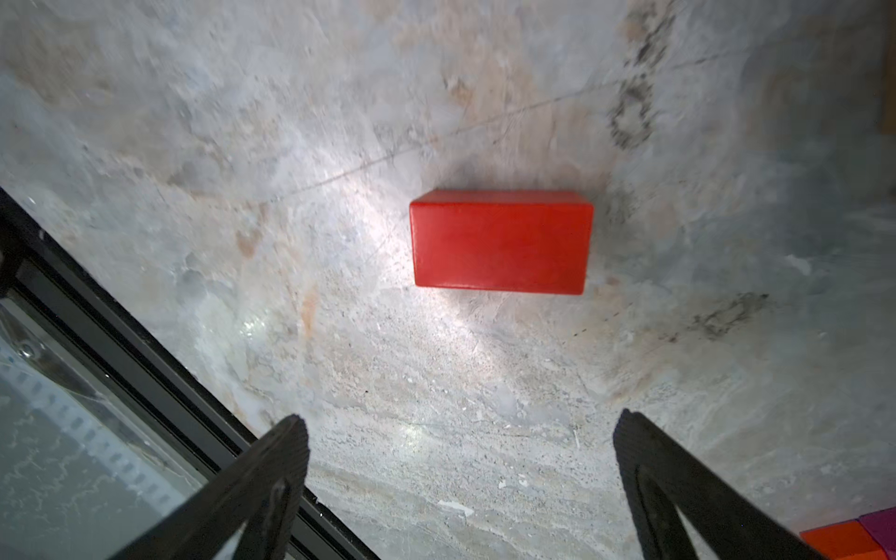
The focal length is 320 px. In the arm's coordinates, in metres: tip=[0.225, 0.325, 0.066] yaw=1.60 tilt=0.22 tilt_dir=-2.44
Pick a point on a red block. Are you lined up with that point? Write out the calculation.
Red block: pixel (501, 241)
Spot straight below the gripper: (474, 350)
Error right in the image: about 0.011 m
Error up in the image: about 0.056 m
Image right, in the arm's axes = (cos(yaw), sin(yaw)) = (cos(1.60), sin(1.60)) = (-0.029, 1.000)
Image up, in the arm's axes = (-sin(yaw), cos(yaw)) = (-1.000, -0.029)
Move = error right * image right + error up * image up = 0.011 * (-0.029, 1.000) + 0.056 * (-1.000, -0.029) = (-0.056, 0.009) m
Target = tip + move = (0.225, 0.325) + (-0.056, 0.009) = (0.169, 0.334) m
Distance to move = sqrt((-0.056)^2 + 0.009^2) = 0.057 m
Lined up (within 0.02 m)? 0.057 >= 0.02, so no
